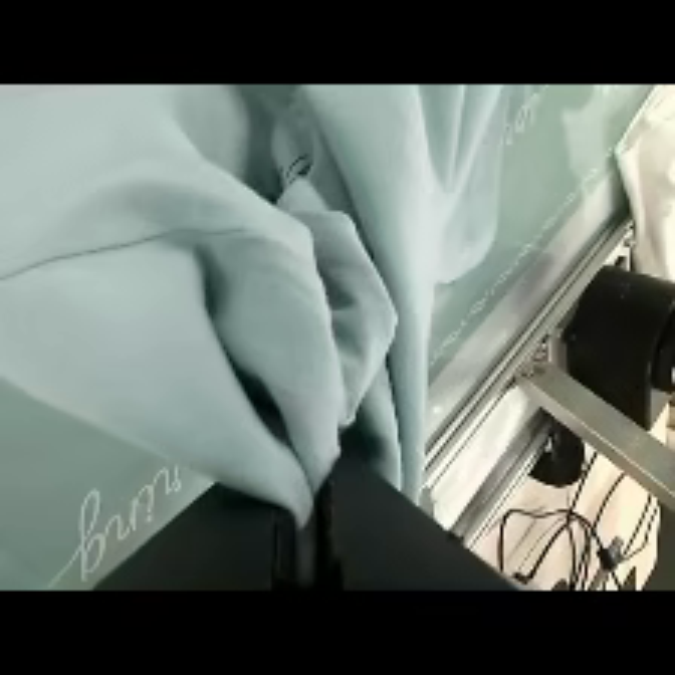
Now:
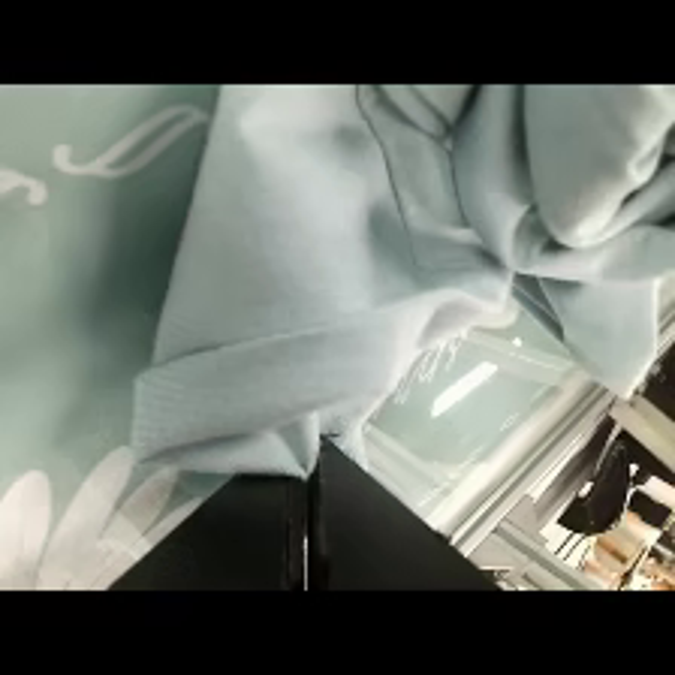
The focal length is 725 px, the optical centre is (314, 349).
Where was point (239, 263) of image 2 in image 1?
out of view
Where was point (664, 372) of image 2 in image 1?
[577, 330]
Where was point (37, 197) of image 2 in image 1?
out of view
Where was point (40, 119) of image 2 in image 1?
out of view
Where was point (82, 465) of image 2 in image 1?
out of view
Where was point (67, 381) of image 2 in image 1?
out of view
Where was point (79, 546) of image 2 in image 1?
out of view
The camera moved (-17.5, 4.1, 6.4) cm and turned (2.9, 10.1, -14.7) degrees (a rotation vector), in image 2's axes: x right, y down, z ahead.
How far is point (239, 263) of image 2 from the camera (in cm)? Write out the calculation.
Same point in image 1: out of view, so can't triangulate
Depth ≈ 13.3 cm
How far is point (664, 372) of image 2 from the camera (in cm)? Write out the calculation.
Same point in image 1: (577, 330)
Lens distortion: small
Corrected for the turn = (577, 330) rotated by (-2.9, -10.1, 14.7) degrees = (433, 415)
Parallax in x = 433 − 664 = -231 px
Pixels from centre = 433 − 314 = 119 px
Depth = (focal length × move right − pixels from centre × move ahead) ÷ parallax = (725 × (-17.5) − 119 × 6.4) ÷ (-231) = (-12687.5 − 761.6) ÷ (-231) = -13449.1 ÷ (-231) = 58.2 cm
